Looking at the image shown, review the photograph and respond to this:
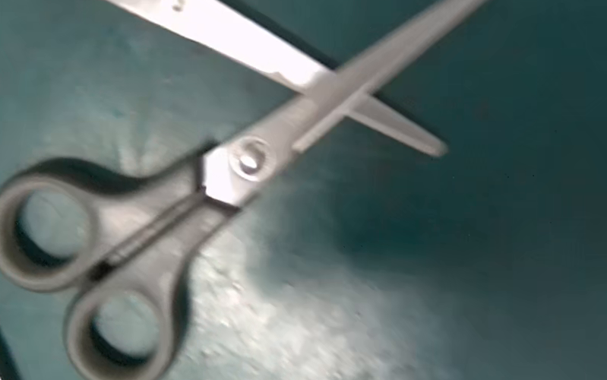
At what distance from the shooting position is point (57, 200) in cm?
13.3

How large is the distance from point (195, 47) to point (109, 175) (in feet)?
0.128

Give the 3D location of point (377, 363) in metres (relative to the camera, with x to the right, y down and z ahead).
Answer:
(0.019, 0.043, 0.139)

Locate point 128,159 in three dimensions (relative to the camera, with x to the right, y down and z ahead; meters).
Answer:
(-0.047, -0.007, 0.130)

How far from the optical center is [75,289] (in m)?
0.136

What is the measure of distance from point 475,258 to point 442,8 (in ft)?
0.181

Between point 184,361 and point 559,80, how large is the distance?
0.114 metres

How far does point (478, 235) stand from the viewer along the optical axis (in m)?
0.131

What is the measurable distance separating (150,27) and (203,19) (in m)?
0.014

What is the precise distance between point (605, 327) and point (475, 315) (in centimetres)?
2.9

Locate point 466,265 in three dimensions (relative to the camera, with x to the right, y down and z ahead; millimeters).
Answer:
(39, 17, 132)

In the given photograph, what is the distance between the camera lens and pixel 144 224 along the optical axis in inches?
5.03

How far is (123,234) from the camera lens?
0.419 ft

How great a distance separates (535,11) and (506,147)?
0.028 meters

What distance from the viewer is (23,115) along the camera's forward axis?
128 millimetres

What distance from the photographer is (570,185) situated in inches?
5.03

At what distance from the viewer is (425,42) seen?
0.400 feet

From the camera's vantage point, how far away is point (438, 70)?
12.3 centimetres
